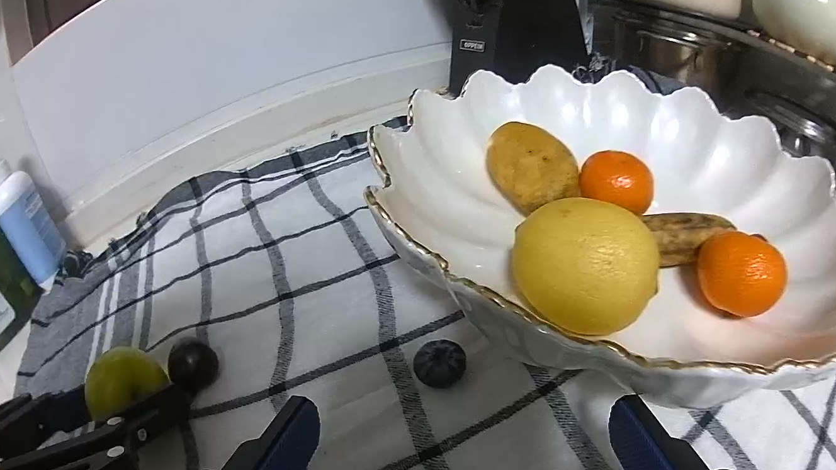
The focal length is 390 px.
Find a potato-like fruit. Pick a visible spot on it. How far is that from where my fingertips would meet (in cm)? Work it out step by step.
Where the fingertips would meet: pixel (466, 396), depth ~ 12.9 cm
Potato-like fruit: pixel (530, 165), depth ~ 21.4 cm
Forward = object depth - fingertip depth = 21.4 - 12.9 = 8.5 cm
Right of the fingertips ~ 3.8 cm
Down from the fingertips ~ -10.8 cm
Straight-line distance = sqrt(forward**2 + right**2 + down**2) = sqrt(8.5**2 + 3.8**2 + (-10.8)**2) = 14.3 cm
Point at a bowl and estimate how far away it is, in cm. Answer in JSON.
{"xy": [679, 133], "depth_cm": 25.4}
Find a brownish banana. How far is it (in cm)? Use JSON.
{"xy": [685, 230], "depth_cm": 17.1}
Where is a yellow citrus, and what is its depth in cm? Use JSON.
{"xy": [584, 266], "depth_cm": 13.2}
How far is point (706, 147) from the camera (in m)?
0.243
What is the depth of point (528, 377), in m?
0.160
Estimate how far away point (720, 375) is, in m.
0.074
